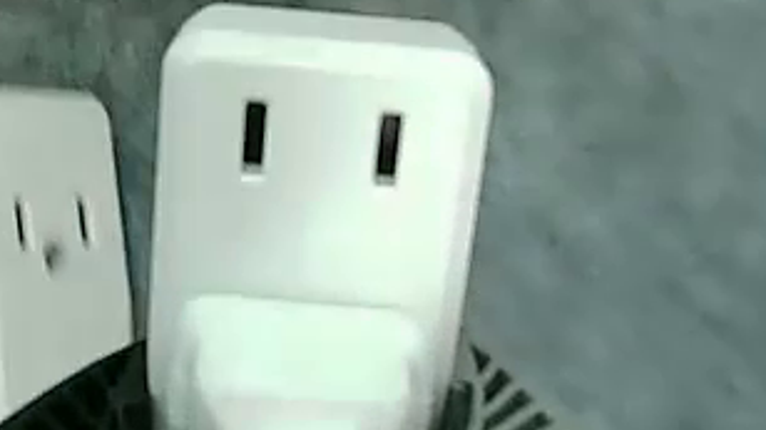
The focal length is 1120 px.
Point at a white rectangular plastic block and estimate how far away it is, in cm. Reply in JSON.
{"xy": [6, 187], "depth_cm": 15.1}
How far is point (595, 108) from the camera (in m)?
0.135
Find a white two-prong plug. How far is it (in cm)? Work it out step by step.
Location: (322, 137)
Edges: (150, 316), (455, 344)
Apparent size = sqrt((455 - 150)**2 + (344 - 316)**2) = 306 px
Actual size ~ 3.0 cm
Depth = focal length * actual size / apparent size = 1120 * 3.0 / 306 = 11.0 cm
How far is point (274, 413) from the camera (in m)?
0.100
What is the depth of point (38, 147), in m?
0.156
